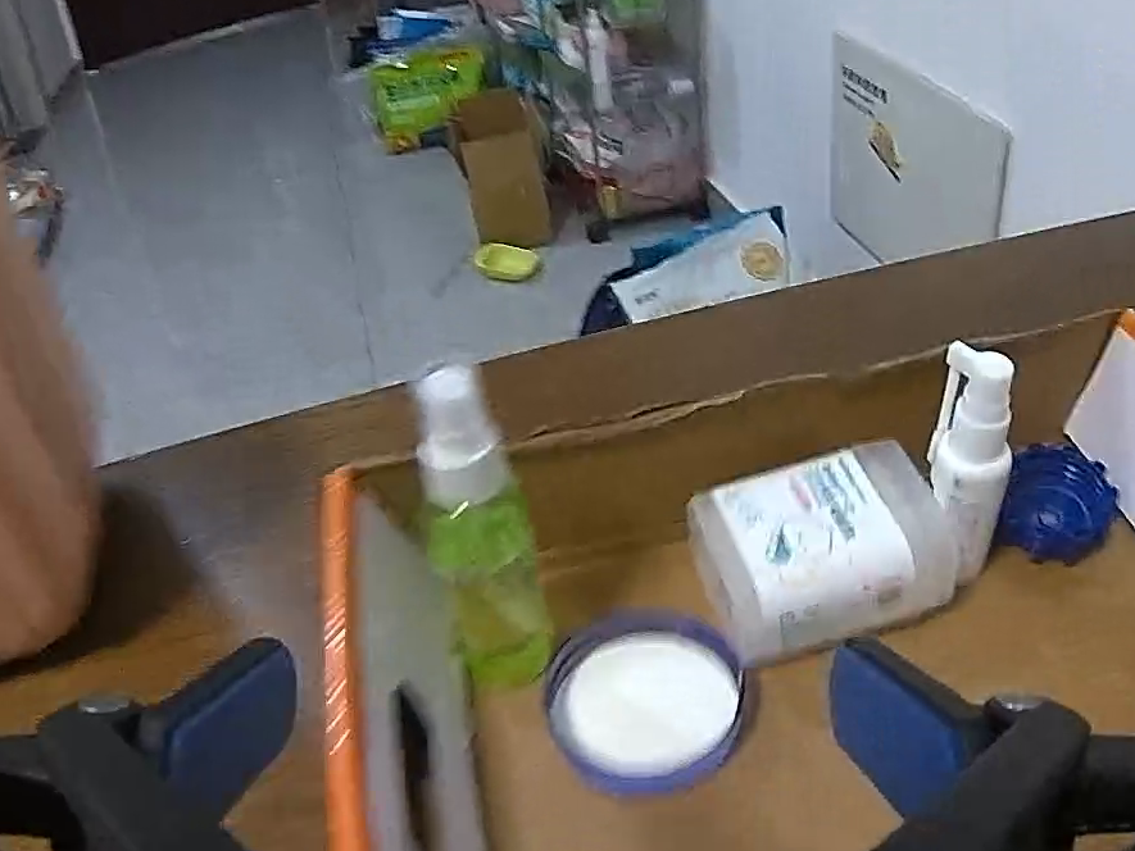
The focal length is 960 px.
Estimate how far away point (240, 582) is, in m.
0.391
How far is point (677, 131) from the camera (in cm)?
201.8
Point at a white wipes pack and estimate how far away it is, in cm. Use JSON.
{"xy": [829, 555], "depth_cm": 31.2}
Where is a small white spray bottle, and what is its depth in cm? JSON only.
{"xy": [972, 446], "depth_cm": 30.9}
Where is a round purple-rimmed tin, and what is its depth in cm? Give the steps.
Position in the image: (652, 702)
Endpoints: (548, 729), (748, 677)
Size in the image = √((748 − 548)² + (729 − 677)²) = 207 px
True size ≈ 7.2 cm
Distance = focal length × true size ÷ size in the image = 960 × 7.2 ÷ 207 = 33.4 cm
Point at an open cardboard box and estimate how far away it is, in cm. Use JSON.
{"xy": [827, 413], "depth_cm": 35.7}
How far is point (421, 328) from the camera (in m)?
1.916
